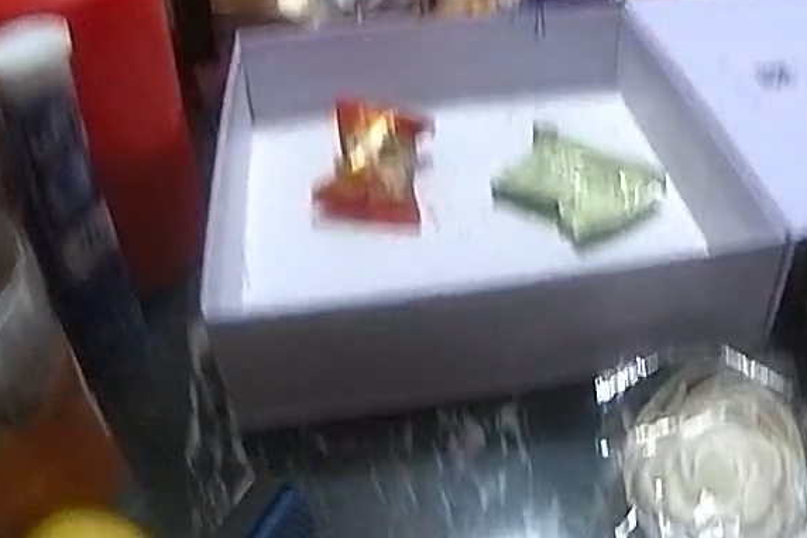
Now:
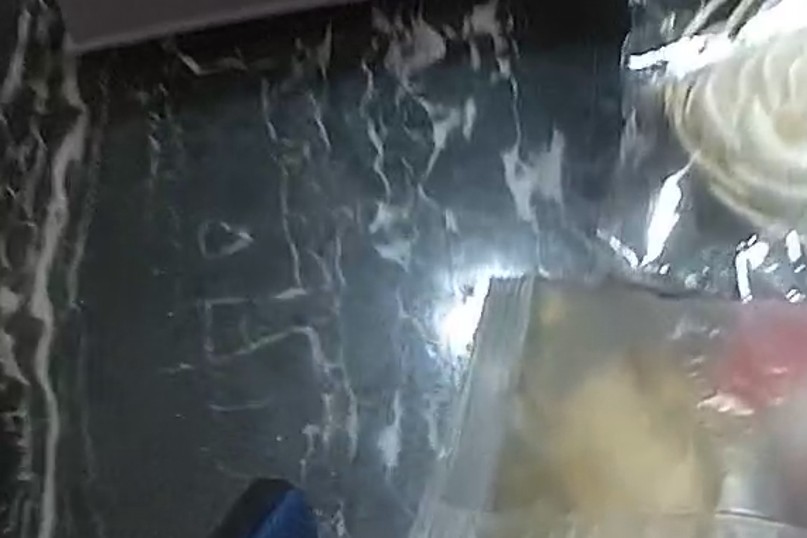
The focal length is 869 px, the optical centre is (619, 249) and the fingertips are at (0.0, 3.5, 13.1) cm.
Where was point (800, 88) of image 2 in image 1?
[701, 467]
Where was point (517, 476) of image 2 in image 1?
out of view
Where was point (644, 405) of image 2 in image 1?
out of view
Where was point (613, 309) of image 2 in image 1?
out of view
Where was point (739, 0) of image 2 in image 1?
[672, 398]
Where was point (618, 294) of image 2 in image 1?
out of view
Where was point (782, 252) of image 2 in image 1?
out of view
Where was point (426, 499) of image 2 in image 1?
out of view
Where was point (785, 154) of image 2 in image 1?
[687, 511]
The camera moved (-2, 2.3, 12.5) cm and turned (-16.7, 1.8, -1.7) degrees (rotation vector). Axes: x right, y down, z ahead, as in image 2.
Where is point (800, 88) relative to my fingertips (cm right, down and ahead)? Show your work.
Same point in image 1: (701, 467)
Lens distortion: small
Without the rotation = (701, 467) rotated by (16.7, -1.8, 1.7) degrees = (669, 211)
Shift in x = 669 − 800 = -131 px
Pixels from centre = 669 − 619 = 50 px
Depth = (focal length × move right − pixels from centre × move ahead) ÷ shift = (869 × (-2) − 50 × 12.5) ÷ (-131) = (-1738 − 625) ÷ (-131) = -2363 ÷ (-131) = 18.0 cm
Right of the camera ≈ 3.9 cm
Down from the camera ≈ -3.4 cm
From the fingertips = (right, down, depth) − fingertips = (3.9, -3.4, 18.0) − (0.0, 3.5, 13.1) = (3.9, -6.9, 4.9) cm
Between the fingers? no
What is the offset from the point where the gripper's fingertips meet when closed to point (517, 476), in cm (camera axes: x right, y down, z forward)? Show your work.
Same point in image 1: out of view, so can't triangulate
Depth ≈ 13.7 cm
Right of the camera ≈ -1.7 cm
Down from the camera ≈ 3.7 cm
From the fingertips = (right, down, depth) − fingertips = (-1.7, 3.7, 13.7) − (0.0, 3.5, 13.1) = (-1.7, 0.2, 0.6) cm
Between the fingers? maybe
